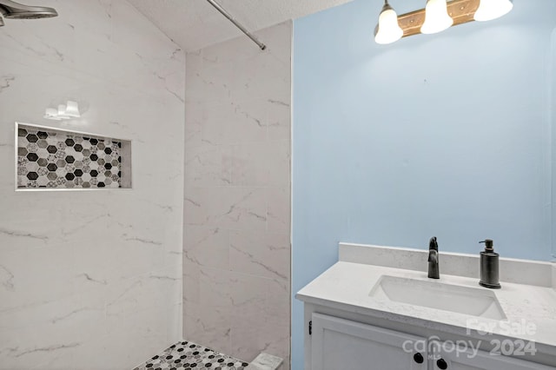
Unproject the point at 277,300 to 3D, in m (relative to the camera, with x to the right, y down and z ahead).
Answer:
(0.00, 0.74, 1.83)

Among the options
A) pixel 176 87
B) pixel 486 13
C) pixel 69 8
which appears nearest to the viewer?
pixel 486 13

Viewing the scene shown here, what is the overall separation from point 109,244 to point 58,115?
768 millimetres

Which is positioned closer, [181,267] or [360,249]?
[360,249]

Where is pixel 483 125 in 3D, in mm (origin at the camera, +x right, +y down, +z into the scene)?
(961, -278, 1338)

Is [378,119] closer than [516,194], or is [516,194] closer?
[516,194]

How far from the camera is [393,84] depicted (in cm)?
153

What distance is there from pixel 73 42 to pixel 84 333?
5.33 ft

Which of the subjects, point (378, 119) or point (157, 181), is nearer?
point (378, 119)

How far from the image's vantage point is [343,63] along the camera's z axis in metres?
1.66

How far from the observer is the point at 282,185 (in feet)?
6.00

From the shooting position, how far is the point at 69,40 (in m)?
1.55

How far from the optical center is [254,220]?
192cm

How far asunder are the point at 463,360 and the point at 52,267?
1.85 m

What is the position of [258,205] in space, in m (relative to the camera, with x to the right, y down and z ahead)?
(-0.13, 0.14, 1.91)

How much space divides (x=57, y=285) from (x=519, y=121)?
7.82ft

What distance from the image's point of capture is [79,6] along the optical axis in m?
1.59

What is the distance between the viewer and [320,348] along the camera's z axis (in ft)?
3.72

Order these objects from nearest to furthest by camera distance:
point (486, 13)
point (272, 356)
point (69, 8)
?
1. point (486, 13)
2. point (69, 8)
3. point (272, 356)

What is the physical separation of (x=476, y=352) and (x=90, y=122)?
2051mm

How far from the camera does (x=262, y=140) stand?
190 cm

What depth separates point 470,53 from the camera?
1.36 metres

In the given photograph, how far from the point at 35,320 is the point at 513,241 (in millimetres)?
2305
